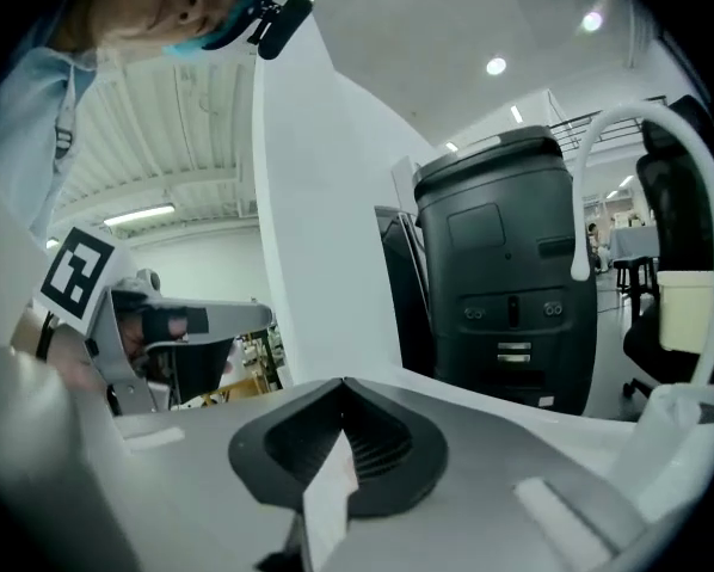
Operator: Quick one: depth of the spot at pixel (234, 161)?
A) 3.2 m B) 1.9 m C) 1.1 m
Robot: B) 1.9 m
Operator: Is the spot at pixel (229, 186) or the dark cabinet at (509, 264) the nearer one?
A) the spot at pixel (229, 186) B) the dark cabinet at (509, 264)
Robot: B) the dark cabinet at (509, 264)
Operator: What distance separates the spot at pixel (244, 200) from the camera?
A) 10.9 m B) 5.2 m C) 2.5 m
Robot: C) 2.5 m
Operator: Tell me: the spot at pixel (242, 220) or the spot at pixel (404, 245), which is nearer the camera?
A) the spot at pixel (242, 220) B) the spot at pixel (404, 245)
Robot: B) the spot at pixel (404, 245)
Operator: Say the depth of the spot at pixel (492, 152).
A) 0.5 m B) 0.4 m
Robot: B) 0.4 m
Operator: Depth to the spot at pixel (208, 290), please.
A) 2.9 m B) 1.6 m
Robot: A) 2.9 m
